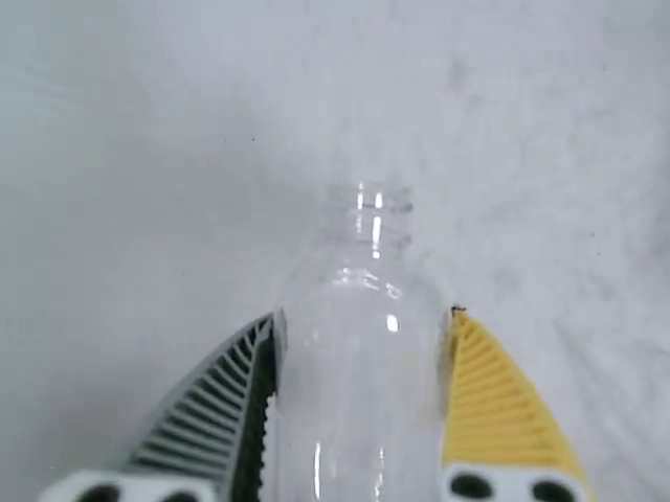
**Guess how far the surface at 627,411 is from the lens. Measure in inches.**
approximately 7.3 inches

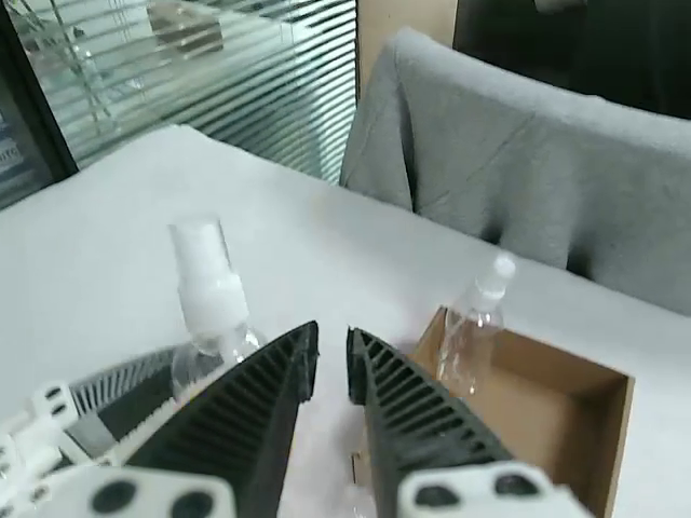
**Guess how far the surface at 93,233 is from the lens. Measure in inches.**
approximately 22.4 inches

